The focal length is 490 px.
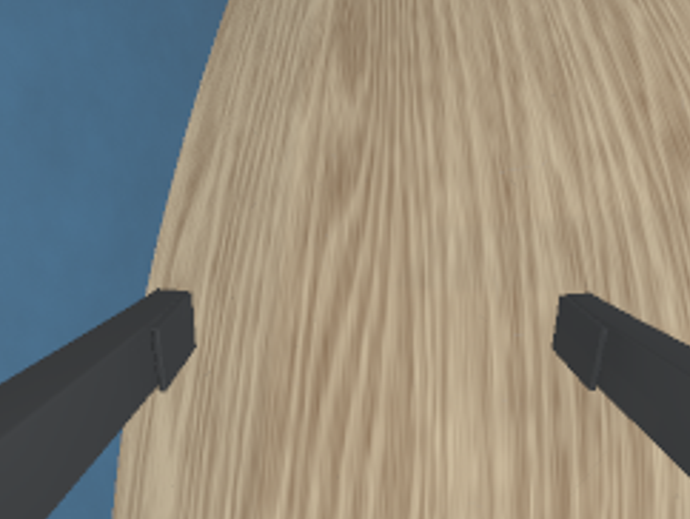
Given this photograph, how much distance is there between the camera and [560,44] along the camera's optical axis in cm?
19.4

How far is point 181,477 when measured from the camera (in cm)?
17.4

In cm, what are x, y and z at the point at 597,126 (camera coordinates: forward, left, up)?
(17.3, -10.3, 5.0)

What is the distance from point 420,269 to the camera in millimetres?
177

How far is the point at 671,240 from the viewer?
0.148 metres

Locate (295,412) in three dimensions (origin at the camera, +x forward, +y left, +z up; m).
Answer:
(0.171, 0.018, -0.056)

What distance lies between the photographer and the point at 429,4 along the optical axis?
22.9cm

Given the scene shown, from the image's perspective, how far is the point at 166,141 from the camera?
1.302 feet

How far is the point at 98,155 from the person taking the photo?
1.042ft

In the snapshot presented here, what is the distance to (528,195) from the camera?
6.83 inches

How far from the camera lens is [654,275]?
14.7 centimetres

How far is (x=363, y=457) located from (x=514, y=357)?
0.060m

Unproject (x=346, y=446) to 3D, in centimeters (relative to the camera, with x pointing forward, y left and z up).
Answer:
(16.1, 0.0, -6.5)
